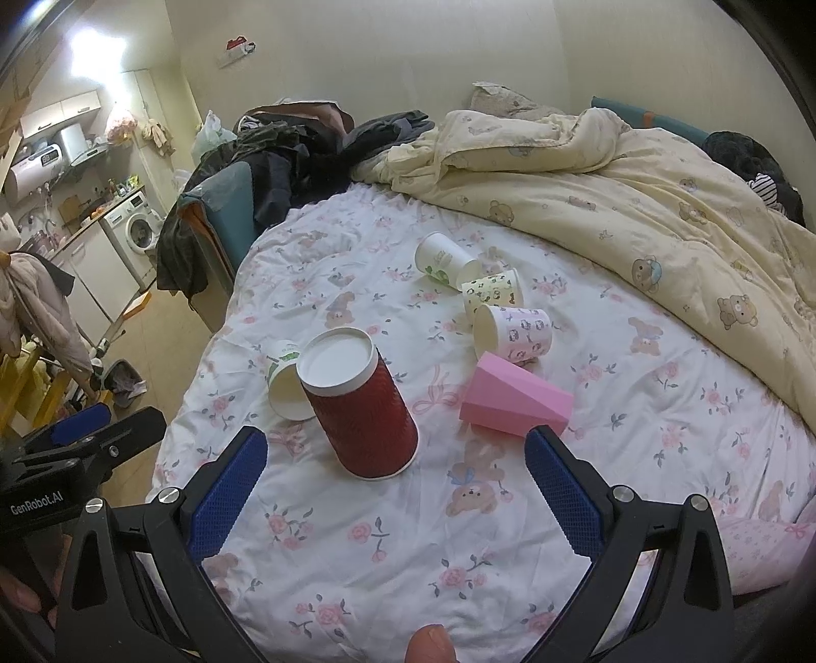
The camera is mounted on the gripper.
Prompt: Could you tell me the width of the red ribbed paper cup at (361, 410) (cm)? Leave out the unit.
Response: 6.3

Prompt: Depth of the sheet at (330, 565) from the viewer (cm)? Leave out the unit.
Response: 20.9

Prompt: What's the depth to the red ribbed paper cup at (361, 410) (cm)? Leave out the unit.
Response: 21.6

